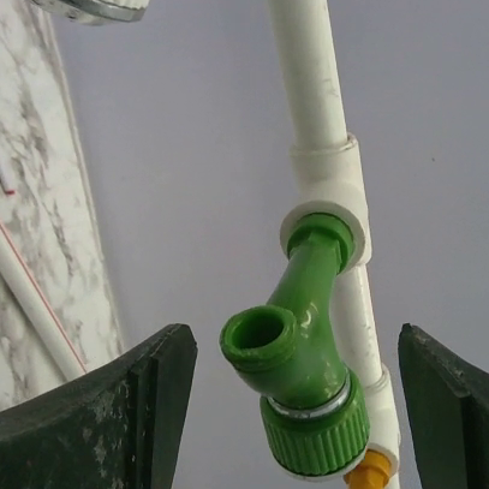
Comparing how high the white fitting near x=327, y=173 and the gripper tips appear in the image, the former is higher.
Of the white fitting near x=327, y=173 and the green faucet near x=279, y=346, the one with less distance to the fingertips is the green faucet.
